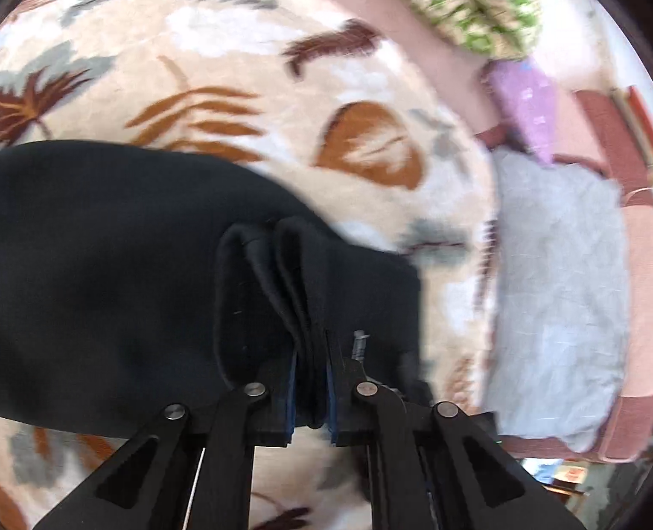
the leaf-patterned blanket at <305, 101> depth (centimeters) ... 18.6
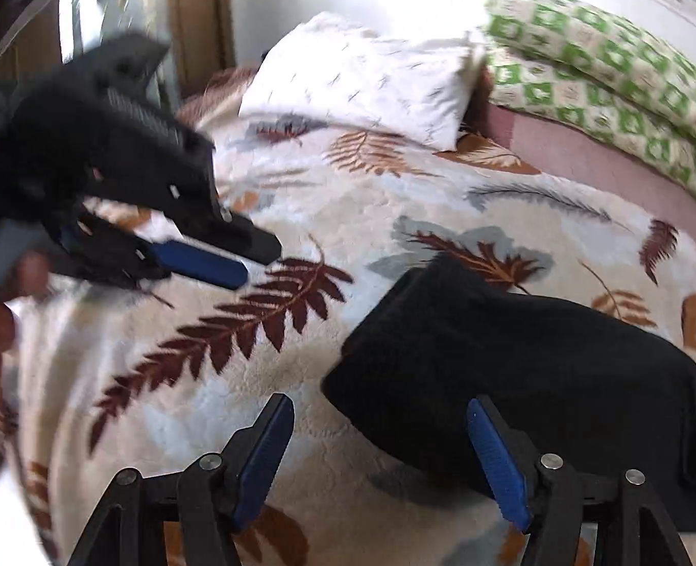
pixel <545, 100> depth (centimeters) ... 32.5
